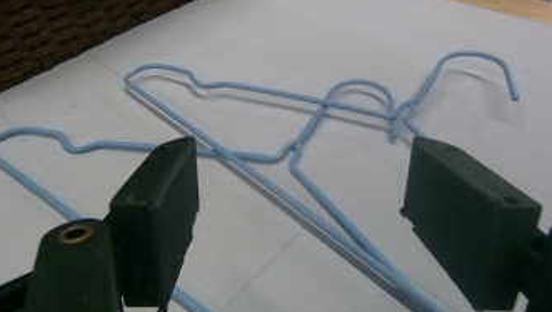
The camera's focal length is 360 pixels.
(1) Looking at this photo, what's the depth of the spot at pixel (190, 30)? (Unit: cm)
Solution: 36.2
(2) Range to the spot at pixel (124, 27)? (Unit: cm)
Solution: 36.4
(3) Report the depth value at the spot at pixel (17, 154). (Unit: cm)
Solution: 25.8
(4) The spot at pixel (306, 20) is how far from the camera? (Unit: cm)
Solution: 36.3
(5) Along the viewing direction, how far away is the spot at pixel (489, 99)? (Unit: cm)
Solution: 26.9
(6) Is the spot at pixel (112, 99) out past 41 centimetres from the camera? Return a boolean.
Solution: false
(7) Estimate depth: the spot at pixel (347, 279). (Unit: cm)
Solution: 18.5
